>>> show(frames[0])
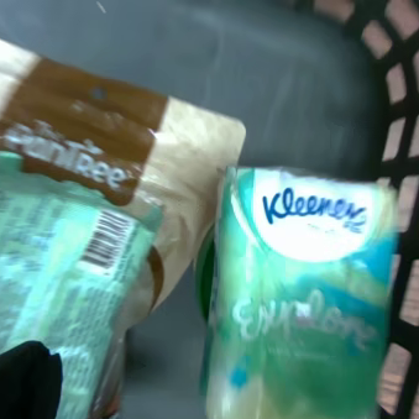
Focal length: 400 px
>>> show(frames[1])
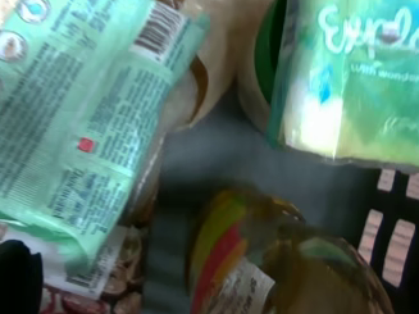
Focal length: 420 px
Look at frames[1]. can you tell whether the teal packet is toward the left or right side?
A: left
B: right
A: left
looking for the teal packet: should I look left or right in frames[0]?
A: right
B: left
B: left
